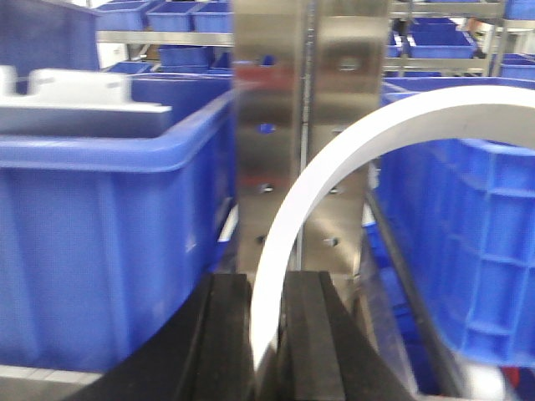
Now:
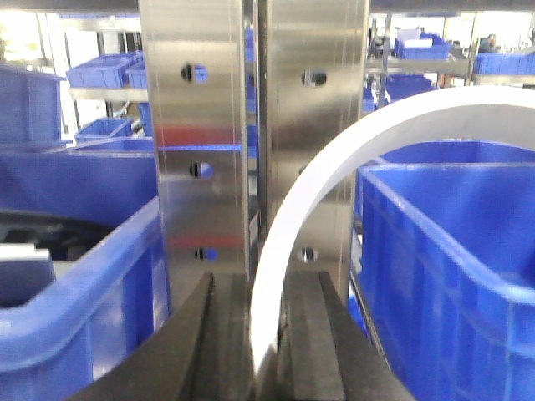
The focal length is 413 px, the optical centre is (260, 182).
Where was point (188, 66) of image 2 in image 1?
out of view
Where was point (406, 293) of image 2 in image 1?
[417, 189]
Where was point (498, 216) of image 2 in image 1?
hidden
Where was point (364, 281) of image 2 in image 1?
[380, 195]
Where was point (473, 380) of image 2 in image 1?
[464, 231]
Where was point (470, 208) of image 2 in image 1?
hidden
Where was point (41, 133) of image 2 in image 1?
[81, 66]
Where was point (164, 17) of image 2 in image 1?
out of view
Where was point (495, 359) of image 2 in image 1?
[481, 208]
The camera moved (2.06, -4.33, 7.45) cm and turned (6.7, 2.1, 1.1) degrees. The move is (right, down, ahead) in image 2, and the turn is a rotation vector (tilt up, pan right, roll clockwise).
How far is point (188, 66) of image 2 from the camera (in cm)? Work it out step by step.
Match in image 1: out of view, so can't triangulate
Estimated depth ≈ 19.1 cm
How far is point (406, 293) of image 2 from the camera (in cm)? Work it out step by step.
Match in image 1: (417, 189)
Lens distortion: small
Corrected for the turn = (417, 189) rotated by (-6.7, -2.1, -1.1) degrees = (402, 234)
Shift in y = 234 − 293 = -59 px
Pixels from centre = 234 − 182 = 52 px
Depth = (focal length × move down − pixels from centre × move ahead) ÷ shift = (413 × (-4.33) − 52 × 7.45) ÷ (-59) = (-1788.29 − 387.4) ÷ (-59) = -2175.69 ÷ (-59) = 36.9 cm
